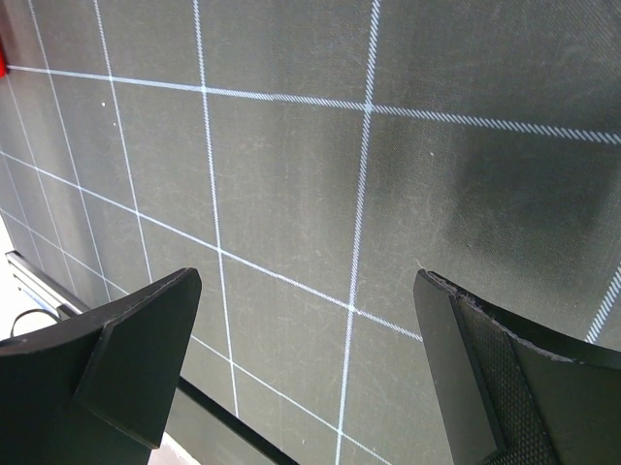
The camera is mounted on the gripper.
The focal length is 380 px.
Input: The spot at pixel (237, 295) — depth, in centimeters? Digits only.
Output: 27.8
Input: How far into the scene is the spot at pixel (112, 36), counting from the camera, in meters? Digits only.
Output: 0.257
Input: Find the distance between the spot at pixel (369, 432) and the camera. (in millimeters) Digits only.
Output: 244
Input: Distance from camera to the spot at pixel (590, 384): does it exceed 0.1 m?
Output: No
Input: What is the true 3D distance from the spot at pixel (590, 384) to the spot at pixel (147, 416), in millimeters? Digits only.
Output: 104
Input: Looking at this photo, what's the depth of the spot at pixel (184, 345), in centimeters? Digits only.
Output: 13.3
